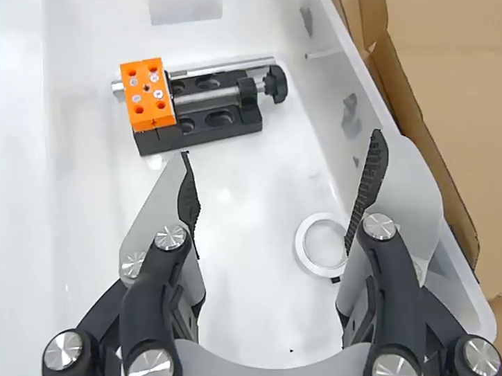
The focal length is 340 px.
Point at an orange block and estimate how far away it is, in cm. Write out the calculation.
Location: (147, 91)
Edges: (125, 98), (169, 90)
Apparent span = √((169 - 125)² + (98 - 90)²) = 45 px
Actual span ≈ 3.1 cm
Distance = focal length × actual span / apparent span = 340 × 3.1 / 45 = 23.4 cm
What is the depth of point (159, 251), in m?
0.09
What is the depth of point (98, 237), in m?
0.25
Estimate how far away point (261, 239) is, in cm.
26.0
